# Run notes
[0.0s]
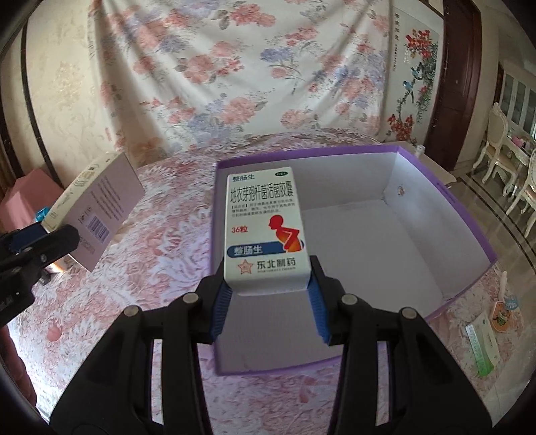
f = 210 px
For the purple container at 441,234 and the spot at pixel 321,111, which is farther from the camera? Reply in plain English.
The spot at pixel 321,111 is further.
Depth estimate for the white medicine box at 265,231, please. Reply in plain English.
It's 10.0 centimetres away.
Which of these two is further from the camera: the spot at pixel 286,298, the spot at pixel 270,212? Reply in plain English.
I'd go with the spot at pixel 286,298.
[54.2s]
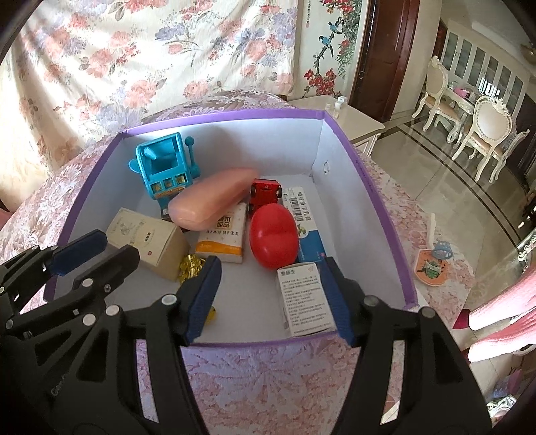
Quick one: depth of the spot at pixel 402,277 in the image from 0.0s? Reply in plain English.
Approximately 24.0 centimetres.
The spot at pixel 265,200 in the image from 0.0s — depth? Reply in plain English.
The camera is 11.1 centimetres from the spot at pixel 265,200 in the image from 0.0s.
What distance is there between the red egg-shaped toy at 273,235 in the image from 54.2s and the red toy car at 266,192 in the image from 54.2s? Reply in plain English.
roughly 6.7 centimetres
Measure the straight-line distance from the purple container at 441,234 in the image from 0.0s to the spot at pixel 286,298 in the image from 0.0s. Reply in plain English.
Just about 26.4 centimetres.
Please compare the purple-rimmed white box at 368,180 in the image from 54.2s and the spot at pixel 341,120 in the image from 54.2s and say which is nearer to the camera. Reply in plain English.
Pretty sure it's the purple-rimmed white box at 368,180 in the image from 54.2s.
